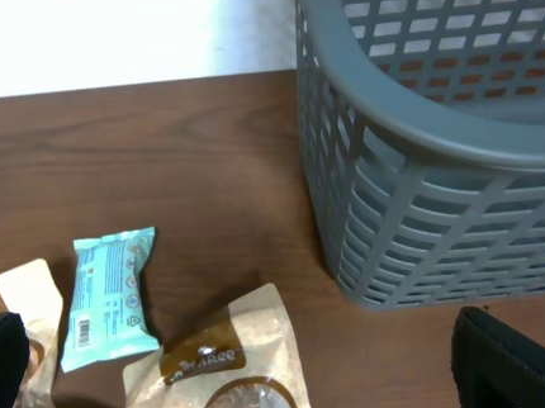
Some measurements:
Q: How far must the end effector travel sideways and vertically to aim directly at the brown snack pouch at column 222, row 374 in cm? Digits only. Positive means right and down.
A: [0.2, 19.3]
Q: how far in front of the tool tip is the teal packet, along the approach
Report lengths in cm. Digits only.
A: 19.3
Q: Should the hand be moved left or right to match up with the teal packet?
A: left
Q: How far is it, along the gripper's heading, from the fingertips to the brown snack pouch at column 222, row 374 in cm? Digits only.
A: 15.2
